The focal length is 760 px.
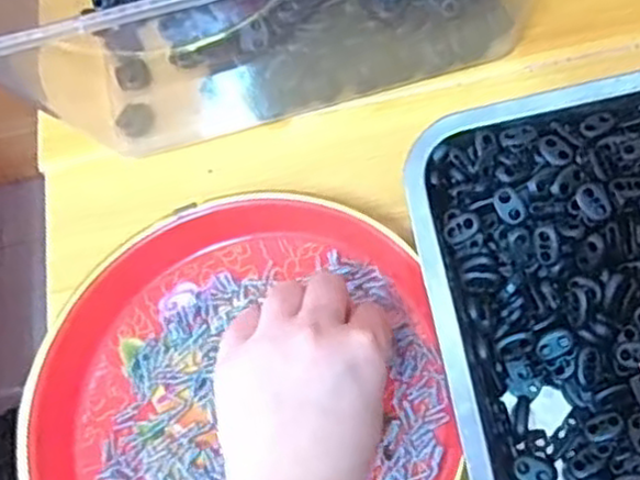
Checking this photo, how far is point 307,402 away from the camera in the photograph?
326 mm

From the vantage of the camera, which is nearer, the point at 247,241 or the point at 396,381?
the point at 396,381

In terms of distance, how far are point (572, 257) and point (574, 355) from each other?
0.164 ft

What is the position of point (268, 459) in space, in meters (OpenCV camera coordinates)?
(-0.019, 0.091, 0.324)

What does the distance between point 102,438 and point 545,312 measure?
0.24m

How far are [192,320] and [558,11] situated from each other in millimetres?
296

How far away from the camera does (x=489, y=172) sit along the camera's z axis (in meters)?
0.40

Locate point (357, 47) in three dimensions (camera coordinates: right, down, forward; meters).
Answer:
(0.025, -0.117, 0.466)

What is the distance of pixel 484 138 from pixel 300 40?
134 millimetres

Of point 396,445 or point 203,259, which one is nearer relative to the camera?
point 396,445

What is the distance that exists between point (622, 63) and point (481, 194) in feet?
0.47

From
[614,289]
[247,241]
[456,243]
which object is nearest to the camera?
[614,289]

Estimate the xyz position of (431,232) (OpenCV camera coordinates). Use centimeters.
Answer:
(5.9, -0.4, 39.2)

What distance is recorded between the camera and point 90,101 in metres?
0.51

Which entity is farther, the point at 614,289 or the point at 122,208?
the point at 122,208

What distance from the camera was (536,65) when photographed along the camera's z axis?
1.510 feet

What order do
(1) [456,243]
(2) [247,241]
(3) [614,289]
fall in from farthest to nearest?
(2) [247,241] → (1) [456,243] → (3) [614,289]

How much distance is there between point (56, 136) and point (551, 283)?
326 mm

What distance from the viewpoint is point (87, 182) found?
19.91 inches

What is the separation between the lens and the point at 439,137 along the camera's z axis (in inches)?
16.20

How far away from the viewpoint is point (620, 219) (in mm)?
358

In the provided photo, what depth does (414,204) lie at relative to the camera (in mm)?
399

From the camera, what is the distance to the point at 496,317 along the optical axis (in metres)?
0.38
